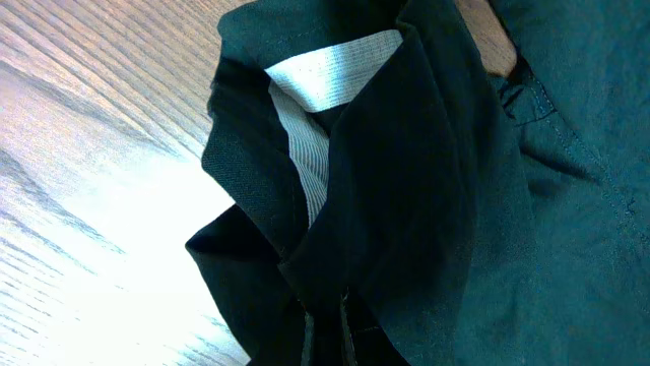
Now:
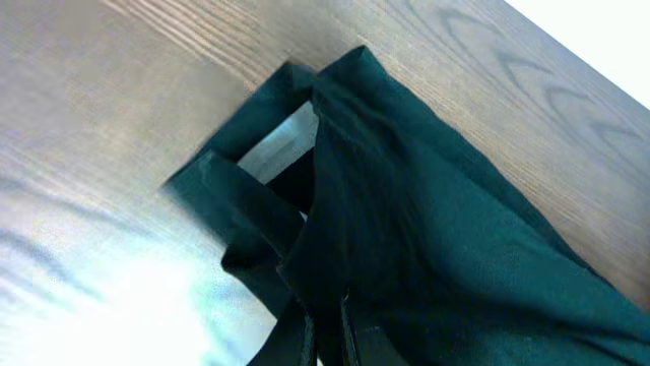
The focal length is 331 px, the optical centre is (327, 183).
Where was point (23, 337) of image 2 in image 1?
out of view
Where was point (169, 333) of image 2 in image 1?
[192, 301]
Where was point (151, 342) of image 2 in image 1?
[167, 309]
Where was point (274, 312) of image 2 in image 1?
hidden
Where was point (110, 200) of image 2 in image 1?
[108, 89]
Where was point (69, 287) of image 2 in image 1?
[51, 216]
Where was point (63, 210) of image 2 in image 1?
[36, 96]
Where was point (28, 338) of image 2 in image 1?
out of view
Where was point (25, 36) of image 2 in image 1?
out of view
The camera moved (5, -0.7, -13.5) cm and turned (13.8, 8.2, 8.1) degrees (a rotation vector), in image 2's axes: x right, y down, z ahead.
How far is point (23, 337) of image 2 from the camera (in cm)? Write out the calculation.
Match in image 1: out of view, so can't triangulate
Estimated depth ≈ 27.2 cm
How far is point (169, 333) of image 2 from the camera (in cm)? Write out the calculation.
Match in image 1: (192, 301)
Lens distortion: small
Without the rotation = (192, 301) rotated by (-13.8, -8.2, -8.1) degrees = (137, 442)
Parallax in y = 442 − 333 = 109 px
Pixels from centre = 442 − 183 = 259 px
Depth = (focal length × move down − pixels from centre × move ahead) / parallax = (331 × (-0.7) − 259 × (-13.5)) / 109 = (-231.7 − (-3496.5)) / 109 = 3264.8 / 109 = 30.0 cm
